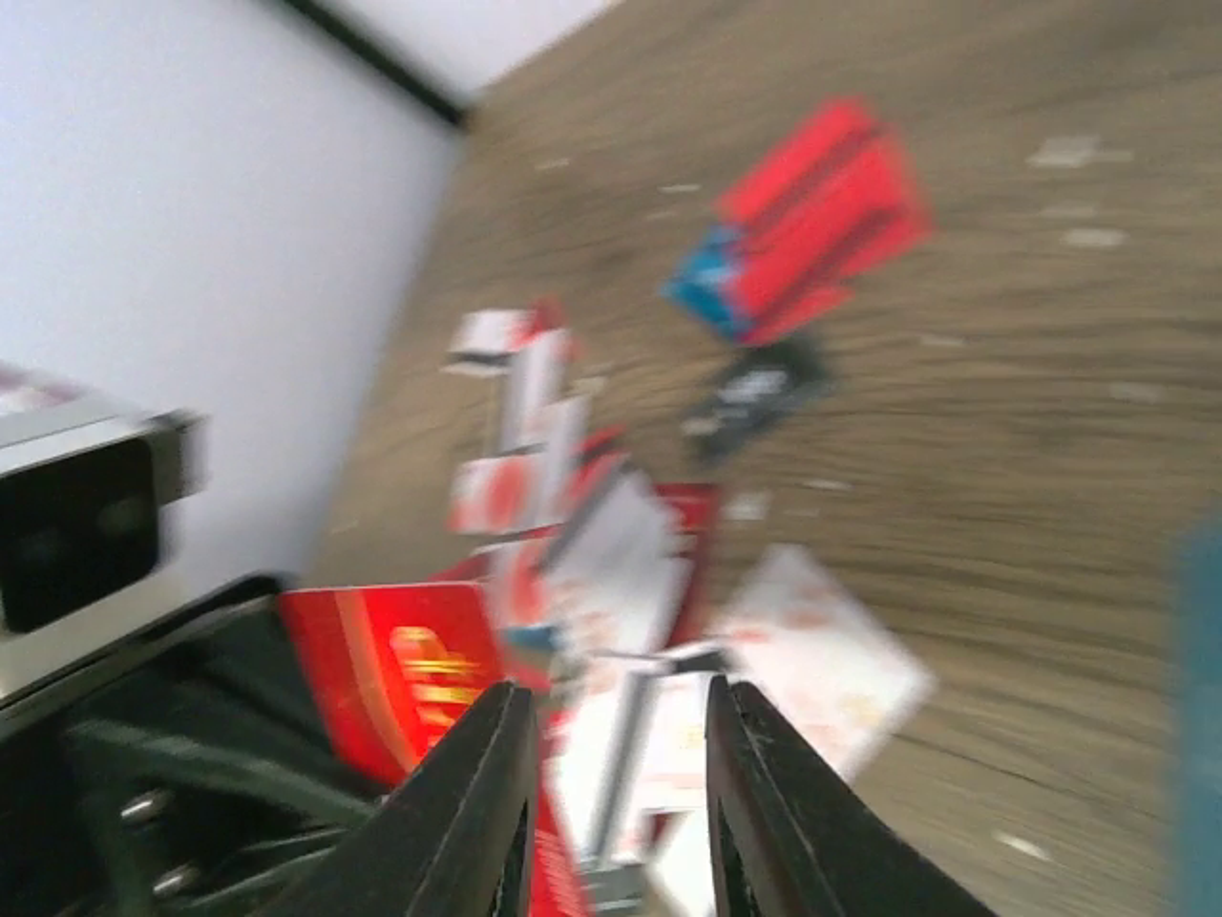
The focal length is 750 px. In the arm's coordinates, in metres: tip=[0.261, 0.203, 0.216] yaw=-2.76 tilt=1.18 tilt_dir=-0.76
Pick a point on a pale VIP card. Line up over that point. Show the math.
Pale VIP card: pixel (537, 371)
Where the gripper would land: (1108, 840)
Offset right in the image ≈ -0.266 m
Offset up in the image ≈ 0.310 m
Image right, in the arm's axes = (cos(yaw), sin(yaw)) = (cos(-2.76), sin(-2.76)) = (-0.928, -0.372)
Image up, in the arm's axes = (-sin(yaw), cos(yaw)) = (0.372, -0.928)
Move = offset right · image right + offset up · image up = -0.266 · (-0.928, -0.372) + 0.310 · (0.372, -0.928) = (0.362, -0.189) m
New position = tip + move = (0.261, 0.203) + (0.362, -0.189) = (0.623, 0.014) m
Length of the move = √(0.362² + (-0.189)²) = 0.408 m
Already lined up (within 0.02 m)? 0.408 ≥ 0.02, so no
